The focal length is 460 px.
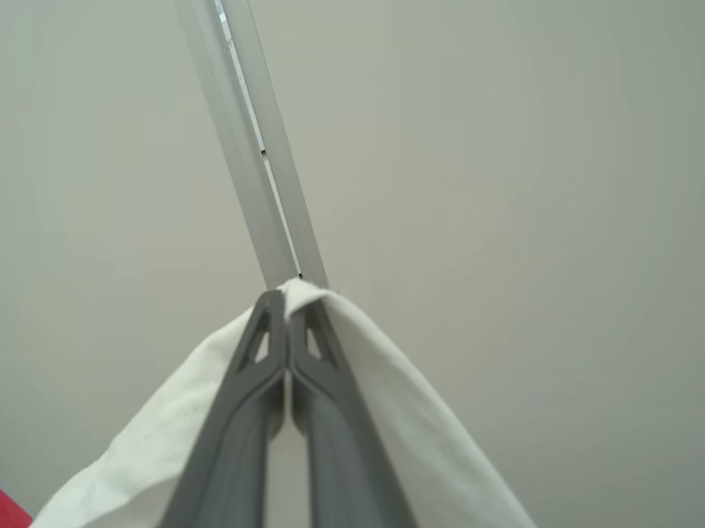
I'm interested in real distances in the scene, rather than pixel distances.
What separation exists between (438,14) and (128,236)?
0.446m

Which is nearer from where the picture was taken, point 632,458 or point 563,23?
point 563,23

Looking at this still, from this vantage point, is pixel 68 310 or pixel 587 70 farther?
pixel 68 310

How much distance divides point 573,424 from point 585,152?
0.253 meters

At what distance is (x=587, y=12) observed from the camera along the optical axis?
0.374 m

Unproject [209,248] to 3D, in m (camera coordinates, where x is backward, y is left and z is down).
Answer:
(-0.542, 0.175, -0.018)

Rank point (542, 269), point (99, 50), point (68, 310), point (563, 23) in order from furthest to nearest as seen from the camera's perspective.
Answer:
1. point (68, 310)
2. point (99, 50)
3. point (542, 269)
4. point (563, 23)

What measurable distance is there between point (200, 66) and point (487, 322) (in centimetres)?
39.5

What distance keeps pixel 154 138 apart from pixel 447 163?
337 millimetres

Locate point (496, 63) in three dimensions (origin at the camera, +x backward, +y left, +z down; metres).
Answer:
(-0.401, -0.118, -0.166)

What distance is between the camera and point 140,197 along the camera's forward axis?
0.550m

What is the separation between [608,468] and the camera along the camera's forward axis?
0.471 meters

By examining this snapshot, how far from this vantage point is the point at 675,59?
368 millimetres

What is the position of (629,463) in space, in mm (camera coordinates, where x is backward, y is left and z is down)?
(-464, -256, 187)

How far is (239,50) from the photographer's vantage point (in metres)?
0.455

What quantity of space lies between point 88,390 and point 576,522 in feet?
2.265

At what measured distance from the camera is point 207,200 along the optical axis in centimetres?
52.2

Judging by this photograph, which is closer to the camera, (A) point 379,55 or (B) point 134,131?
(A) point 379,55

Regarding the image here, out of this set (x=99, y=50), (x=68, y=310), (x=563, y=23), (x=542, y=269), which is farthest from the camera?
(x=68, y=310)

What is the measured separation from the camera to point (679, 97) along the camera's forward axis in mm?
374

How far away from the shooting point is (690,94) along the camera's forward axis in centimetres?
37.2

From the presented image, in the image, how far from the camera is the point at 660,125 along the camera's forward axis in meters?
0.382

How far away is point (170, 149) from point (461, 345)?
0.391 m
